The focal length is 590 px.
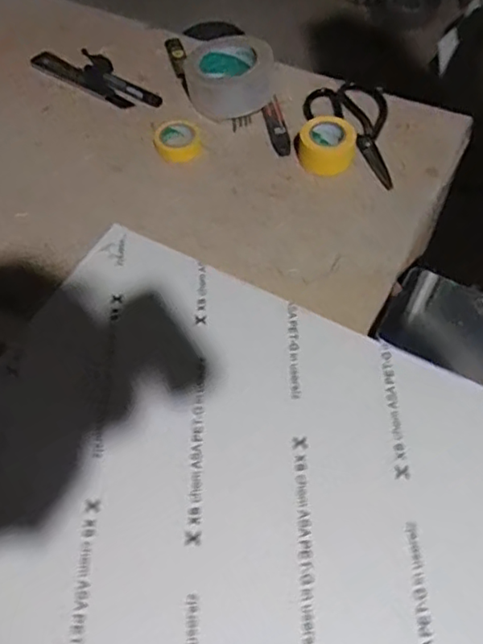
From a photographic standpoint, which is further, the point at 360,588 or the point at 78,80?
the point at 78,80

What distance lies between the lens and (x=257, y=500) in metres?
0.49

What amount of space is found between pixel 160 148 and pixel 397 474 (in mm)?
470

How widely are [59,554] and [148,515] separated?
0.250 ft

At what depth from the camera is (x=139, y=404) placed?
1.790 ft

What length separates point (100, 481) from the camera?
1.658ft

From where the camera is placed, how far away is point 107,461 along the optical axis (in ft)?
1.69

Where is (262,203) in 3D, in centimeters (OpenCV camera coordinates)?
(2.4, -13.8, 69.7)

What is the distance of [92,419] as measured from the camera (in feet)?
1.78

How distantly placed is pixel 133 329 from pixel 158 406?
0.286ft

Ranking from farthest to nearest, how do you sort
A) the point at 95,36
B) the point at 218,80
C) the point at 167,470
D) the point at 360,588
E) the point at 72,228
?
the point at 95,36
the point at 218,80
the point at 72,228
the point at 167,470
the point at 360,588

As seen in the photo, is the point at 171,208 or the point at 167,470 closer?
the point at 167,470

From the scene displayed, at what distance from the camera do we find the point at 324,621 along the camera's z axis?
44.4 centimetres

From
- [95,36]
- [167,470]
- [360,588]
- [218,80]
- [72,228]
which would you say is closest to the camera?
[360,588]

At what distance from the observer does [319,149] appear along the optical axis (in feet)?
2.37

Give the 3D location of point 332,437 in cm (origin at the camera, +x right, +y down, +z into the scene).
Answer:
(8.0, 10.2, 52.0)

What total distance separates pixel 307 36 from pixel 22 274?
2.37m

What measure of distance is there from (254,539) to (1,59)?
779 mm

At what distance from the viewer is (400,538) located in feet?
1.56

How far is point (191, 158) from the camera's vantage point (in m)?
0.73

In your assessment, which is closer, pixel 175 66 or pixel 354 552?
pixel 354 552

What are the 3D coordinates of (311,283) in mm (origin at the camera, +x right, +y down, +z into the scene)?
(74, -40, 631)

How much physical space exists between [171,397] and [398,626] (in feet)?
0.87
